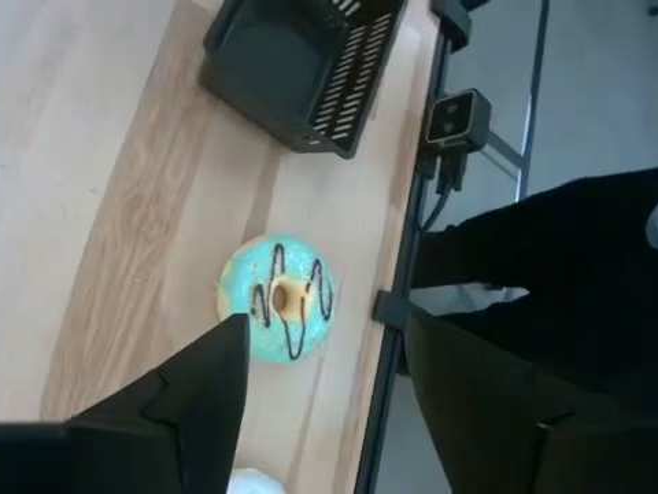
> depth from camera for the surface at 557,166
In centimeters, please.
226.9
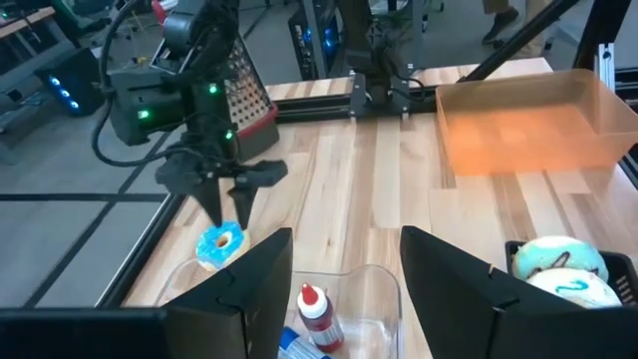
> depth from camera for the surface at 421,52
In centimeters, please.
255.9
